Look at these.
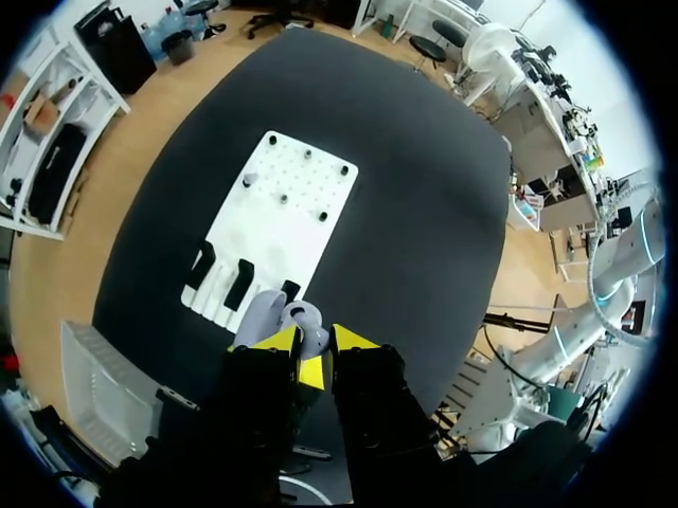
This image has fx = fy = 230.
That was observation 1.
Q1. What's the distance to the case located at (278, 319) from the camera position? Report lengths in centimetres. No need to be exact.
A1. approximately 11cm

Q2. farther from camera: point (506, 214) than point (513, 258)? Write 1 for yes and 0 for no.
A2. 0

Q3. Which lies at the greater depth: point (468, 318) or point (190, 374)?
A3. point (468, 318)

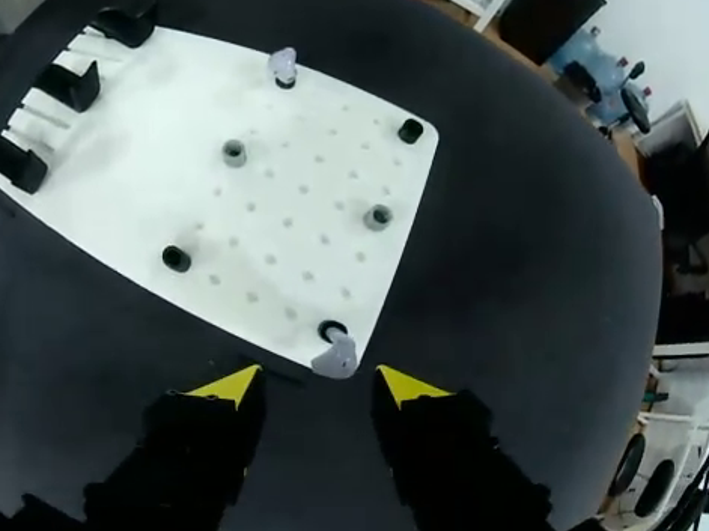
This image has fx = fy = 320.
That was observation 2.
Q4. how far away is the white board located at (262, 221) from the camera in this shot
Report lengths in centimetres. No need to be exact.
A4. approximately 15cm

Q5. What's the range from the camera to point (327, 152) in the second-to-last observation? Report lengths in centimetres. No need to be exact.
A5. approximately 33cm

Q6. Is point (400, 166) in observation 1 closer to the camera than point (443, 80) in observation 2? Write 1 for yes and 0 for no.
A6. 0

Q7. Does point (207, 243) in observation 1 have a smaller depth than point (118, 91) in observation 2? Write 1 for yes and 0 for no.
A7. 0

